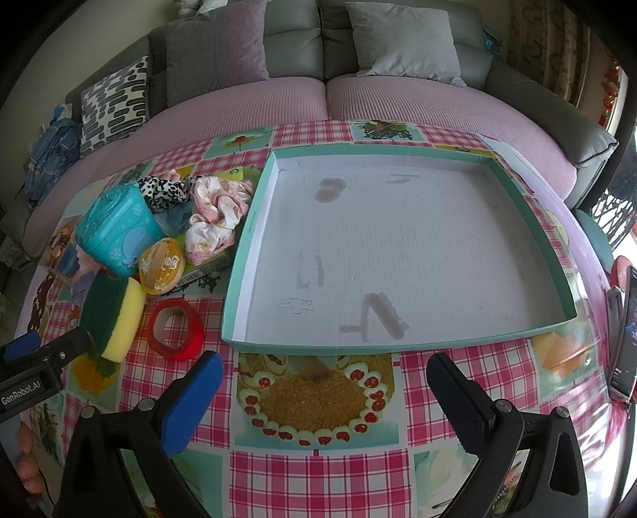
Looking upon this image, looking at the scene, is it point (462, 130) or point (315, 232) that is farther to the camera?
point (462, 130)

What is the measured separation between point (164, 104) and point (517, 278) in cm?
123.8

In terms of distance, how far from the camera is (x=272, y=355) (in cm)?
17.1

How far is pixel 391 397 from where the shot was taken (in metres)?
0.15

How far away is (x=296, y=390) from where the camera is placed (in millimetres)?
156

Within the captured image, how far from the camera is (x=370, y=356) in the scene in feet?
0.54

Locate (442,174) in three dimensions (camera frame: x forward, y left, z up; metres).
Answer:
(0.258, -0.148, 0.133)

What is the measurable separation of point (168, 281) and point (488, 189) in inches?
14.25

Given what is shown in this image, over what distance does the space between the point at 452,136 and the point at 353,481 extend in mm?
478

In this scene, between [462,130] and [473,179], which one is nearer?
[473,179]

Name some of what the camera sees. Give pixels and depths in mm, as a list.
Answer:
- tray [255,223]: 216 mm

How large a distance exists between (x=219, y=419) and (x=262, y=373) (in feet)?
0.16

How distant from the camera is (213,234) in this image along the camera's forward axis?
0.18 meters

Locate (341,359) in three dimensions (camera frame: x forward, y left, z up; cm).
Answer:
(16.6, -1.3, -5.5)

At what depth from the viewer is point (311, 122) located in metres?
0.36

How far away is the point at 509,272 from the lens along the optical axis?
18.1cm

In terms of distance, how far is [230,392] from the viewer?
0.16 m

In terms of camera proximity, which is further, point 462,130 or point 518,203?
point 462,130
